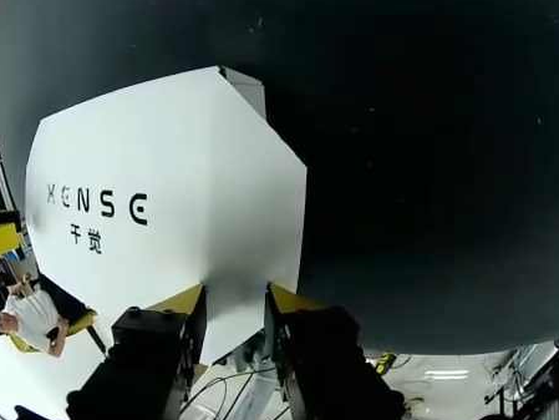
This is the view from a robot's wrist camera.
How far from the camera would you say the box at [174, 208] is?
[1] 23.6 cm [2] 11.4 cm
2
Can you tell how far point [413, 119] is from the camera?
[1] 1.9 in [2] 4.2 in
2
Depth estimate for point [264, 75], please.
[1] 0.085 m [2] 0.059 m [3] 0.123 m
3
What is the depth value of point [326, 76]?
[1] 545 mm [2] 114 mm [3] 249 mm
2
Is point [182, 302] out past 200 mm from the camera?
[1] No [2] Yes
1
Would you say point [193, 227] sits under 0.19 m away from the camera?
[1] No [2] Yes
2
